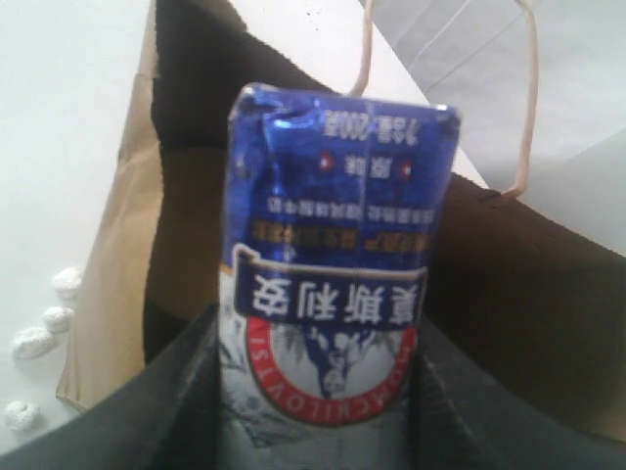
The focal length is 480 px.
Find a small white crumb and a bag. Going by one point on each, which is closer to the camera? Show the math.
Small white crumb: at (33, 342), depth ≈ 32.8 cm
Bag: at (526, 294), depth ≈ 26.9 cm
Compare the depths: 26.9 < 32.8
Answer: bag
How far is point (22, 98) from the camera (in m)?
0.375
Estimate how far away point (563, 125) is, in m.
0.545
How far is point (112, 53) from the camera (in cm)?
41.8
